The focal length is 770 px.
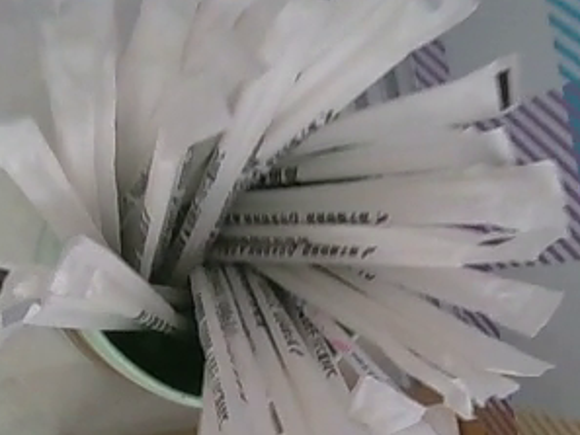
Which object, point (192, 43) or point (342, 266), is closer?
point (192, 43)

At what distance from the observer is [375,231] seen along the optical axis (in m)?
0.222

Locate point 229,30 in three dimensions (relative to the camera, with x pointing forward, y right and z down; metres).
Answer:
(0.172, -0.013, -0.040)

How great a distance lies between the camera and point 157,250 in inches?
9.42

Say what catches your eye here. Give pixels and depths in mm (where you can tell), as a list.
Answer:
- sticks [301, 201]: 261 mm
- mint cup [135, 352]

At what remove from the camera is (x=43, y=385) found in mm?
356

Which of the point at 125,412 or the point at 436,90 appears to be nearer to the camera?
the point at 436,90

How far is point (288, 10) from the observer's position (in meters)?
0.192

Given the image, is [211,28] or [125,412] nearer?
[211,28]

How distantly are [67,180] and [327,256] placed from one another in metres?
0.089

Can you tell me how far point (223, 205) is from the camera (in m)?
0.263

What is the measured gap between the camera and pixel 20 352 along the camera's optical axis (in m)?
0.355

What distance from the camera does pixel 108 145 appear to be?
183 millimetres

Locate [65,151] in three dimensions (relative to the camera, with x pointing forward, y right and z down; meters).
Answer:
(0.176, -0.051, -0.015)

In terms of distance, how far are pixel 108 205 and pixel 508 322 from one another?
113 millimetres

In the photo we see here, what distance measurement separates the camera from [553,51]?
0.395m

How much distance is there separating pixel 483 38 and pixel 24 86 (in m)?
0.248

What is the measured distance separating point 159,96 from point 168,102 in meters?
0.018
